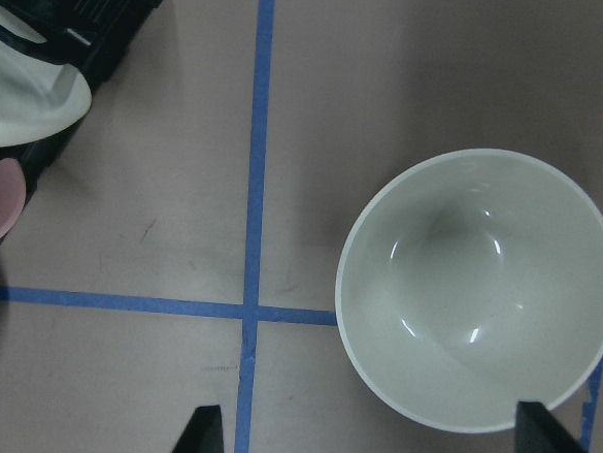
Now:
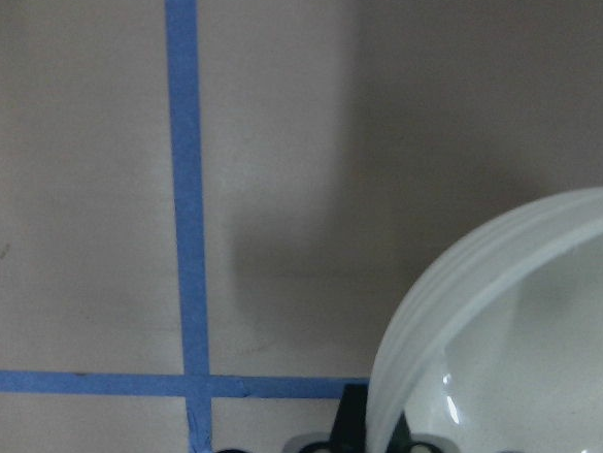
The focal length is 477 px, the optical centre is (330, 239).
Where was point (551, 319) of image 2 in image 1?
[482, 298]
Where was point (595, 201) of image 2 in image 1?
[501, 215]
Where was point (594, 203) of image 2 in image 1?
[500, 216]
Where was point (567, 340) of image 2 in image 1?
[494, 313]
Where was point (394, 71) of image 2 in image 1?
[373, 132]
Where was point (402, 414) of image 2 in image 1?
on the gripper
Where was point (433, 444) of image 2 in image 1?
on the gripper
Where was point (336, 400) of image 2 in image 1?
on the gripper
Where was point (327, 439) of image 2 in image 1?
on the gripper
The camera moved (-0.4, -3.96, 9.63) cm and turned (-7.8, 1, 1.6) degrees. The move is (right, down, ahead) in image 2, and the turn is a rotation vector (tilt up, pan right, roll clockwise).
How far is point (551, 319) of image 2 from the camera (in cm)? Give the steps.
In image 1: (482, 298)
Lens distortion: small
With the camera's turn undone = (482, 298) rotated by (7.8, -1, -1.6) degrees = (473, 229)
Shift in y = 229 - 319 = -90 px
Pixels from centre = 229 - 239 = -10 px
Depth = (focal length · move down - pixels from centre · move ahead) / shift = (477 · (-3.96) - (-10) · 9.63) / (-90) = (-1888.92 - (-96.3)) / (-90) = -1792.62 / (-90) = 19.9 cm
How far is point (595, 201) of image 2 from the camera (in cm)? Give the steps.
In image 1: (501, 215)
Lens distortion: small
With the camera's turn undone = (501, 215) rotated by (7.8, -1, -1.6) degrees = (493, 145)
Shift in x = 493 - 595 = -102 px
Pixels from centre = 493 - 330 = 163 px
Depth = (focal length · move right - pixels from centre · move ahead) / shift = (477 · (-0.4) - 163 · 9.63) / (-102) = (-190.8 - 1569.69) / (-102) = -1760.49 / (-102) = 17.3 cm
